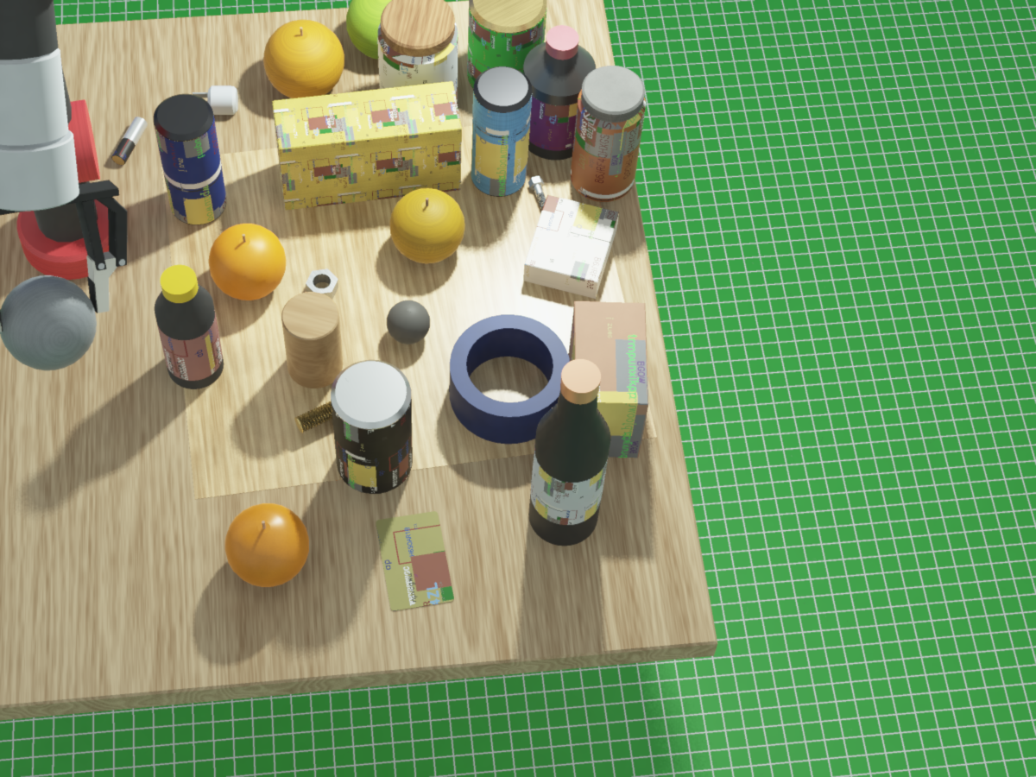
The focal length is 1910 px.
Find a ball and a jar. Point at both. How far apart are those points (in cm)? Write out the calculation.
Ball: pixel (408, 322), depth ≈ 169.9 cm
Jar: pixel (417, 44), depth ≈ 174.9 cm
Difference across the image ≈ 25.6 cm
Depth difference = 174.9 − 169.9 = 5.0 cm
Distance = √(difference across the image² + depth difference²) = √(25.6² + 5.0²) = 26.1 cm
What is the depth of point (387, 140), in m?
1.74
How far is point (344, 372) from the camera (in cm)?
157.0
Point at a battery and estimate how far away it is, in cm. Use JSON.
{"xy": [129, 141], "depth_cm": 181.9}
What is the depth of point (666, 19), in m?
2.88
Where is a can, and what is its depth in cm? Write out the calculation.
Position in the image: (372, 426)
Opposite edges: (333, 428), (411, 426)
Size in the image = √((411 − 333)² + (428 − 426)²) = 78 px
Actual size ≈ 6.4 cm
Depth = focal length × actual size / size in the image = 1910 × 6.4 / 78 = 156.7 cm
